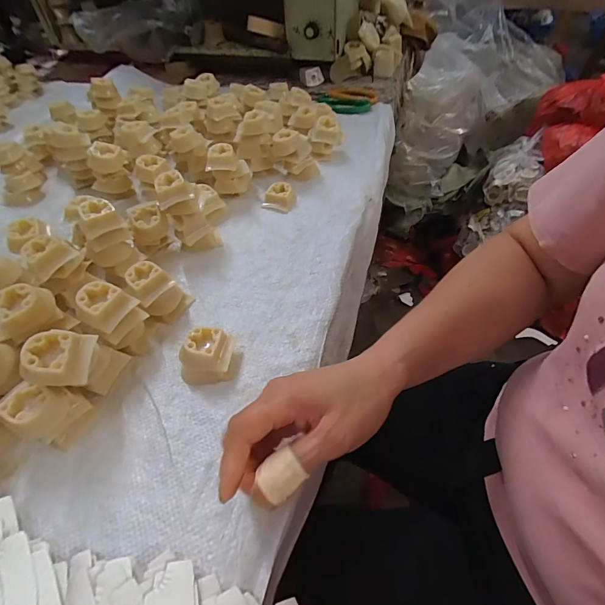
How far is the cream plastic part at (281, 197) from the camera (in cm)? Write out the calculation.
Edges: (263, 198), (296, 198)
Physical size ≈ 4.2 cm
Size in pixels = 296 − 263 = 33 px
Focal length ≈ 370 px
Distance = focal length × physical size / size in pixels = 370 × 4.2 / 33 = 47.1 cm
